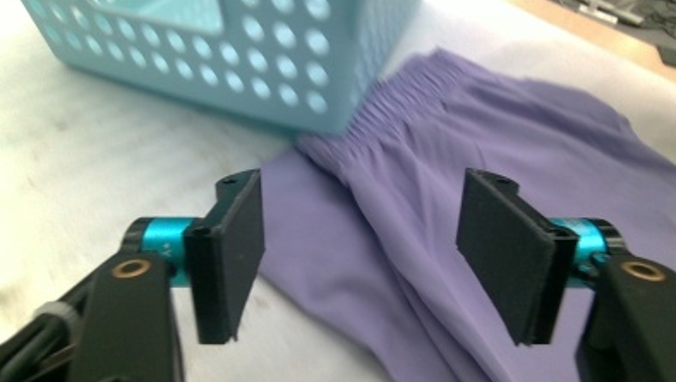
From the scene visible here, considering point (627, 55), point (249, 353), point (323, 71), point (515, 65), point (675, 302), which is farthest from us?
point (627, 55)

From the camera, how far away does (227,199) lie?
0.086 m

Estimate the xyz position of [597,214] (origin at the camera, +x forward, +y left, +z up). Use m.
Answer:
(0.204, -0.141, -0.013)

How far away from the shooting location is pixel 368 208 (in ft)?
0.559

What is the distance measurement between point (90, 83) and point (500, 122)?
25.4 centimetres

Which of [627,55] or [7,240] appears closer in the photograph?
[7,240]

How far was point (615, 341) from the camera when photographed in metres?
0.063

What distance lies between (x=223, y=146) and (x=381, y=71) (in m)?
0.133

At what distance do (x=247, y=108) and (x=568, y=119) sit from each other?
20.0 centimetres

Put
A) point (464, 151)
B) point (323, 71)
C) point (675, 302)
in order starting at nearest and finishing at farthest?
1. point (675, 302)
2. point (323, 71)
3. point (464, 151)

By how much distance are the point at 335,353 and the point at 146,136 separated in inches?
6.09

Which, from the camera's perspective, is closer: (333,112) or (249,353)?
(249,353)

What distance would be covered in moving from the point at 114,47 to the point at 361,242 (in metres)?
0.178

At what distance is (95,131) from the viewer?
20.3cm

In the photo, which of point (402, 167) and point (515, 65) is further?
point (515, 65)

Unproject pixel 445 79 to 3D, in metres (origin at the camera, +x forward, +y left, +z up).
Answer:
(0.243, -0.069, 0.072)

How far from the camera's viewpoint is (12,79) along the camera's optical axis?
0.720ft

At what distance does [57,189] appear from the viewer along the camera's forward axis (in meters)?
0.175

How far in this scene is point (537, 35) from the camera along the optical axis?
37.5cm

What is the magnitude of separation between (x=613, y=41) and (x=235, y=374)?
0.497m

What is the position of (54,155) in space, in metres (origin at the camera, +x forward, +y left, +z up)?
(0.188, 0.147, 0.019)

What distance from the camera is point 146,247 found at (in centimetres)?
7.7

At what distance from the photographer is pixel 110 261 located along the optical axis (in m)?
0.069
